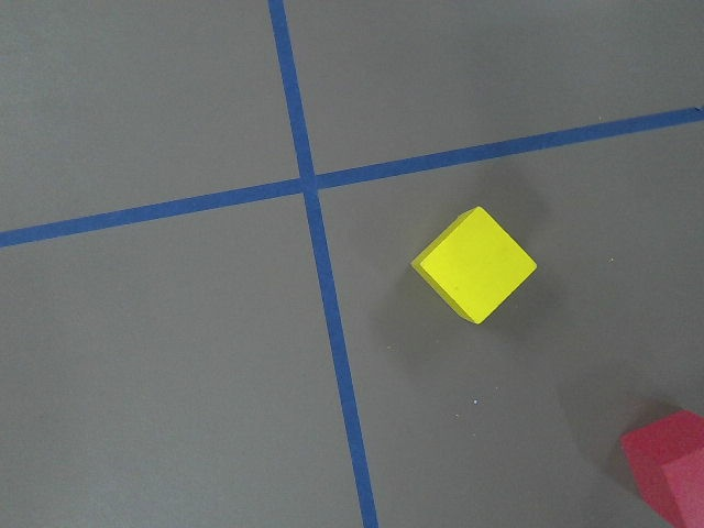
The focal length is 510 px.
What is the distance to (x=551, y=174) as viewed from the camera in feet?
1.13

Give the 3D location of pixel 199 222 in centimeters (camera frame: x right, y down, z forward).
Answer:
(-10.2, -2.9, 34.1)

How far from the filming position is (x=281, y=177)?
13.43 inches

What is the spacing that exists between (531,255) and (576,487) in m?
0.16

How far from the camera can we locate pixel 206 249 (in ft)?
1.12

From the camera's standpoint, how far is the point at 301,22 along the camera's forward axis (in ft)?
1.11

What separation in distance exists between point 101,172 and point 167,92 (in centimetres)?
6.9

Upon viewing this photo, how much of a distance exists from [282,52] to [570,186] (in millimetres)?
213

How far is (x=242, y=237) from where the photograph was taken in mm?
341

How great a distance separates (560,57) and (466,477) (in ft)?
0.95

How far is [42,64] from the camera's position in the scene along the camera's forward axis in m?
0.34

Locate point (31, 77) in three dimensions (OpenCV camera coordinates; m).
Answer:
(-0.213, -0.126, 0.338)

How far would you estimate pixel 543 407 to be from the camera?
1.136 feet

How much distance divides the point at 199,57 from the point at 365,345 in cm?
22.2

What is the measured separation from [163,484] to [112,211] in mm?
186

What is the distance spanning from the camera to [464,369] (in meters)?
0.34

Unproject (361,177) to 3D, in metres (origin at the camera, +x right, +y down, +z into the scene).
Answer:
(0.006, -0.059, 0.342)

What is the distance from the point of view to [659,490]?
312mm
